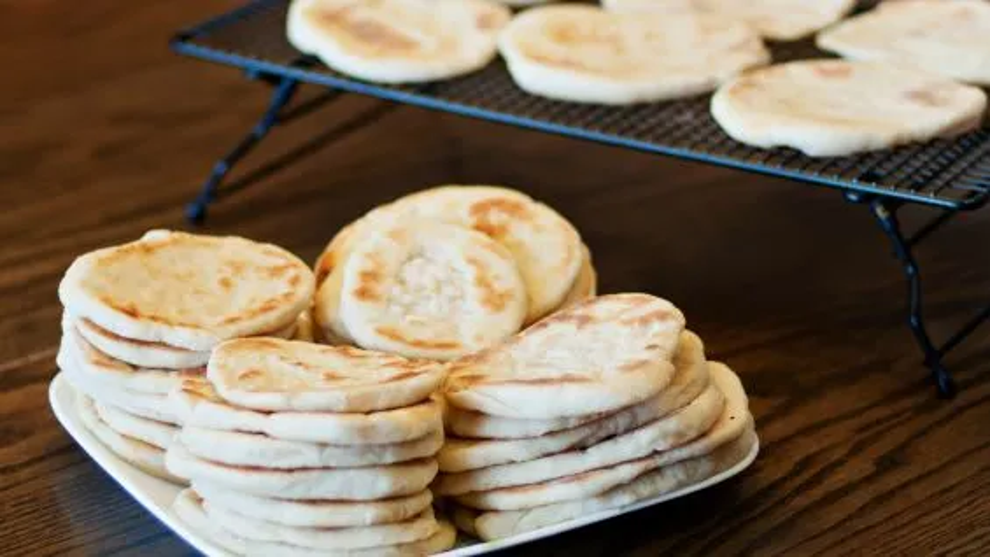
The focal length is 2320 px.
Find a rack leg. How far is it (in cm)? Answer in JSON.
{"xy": [913, 295], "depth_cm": 97.7}
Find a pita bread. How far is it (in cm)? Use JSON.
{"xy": [614, 473], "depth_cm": 83.5}
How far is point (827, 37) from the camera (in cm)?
117.1
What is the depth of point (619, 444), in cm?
83.7
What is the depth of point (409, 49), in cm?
115.7
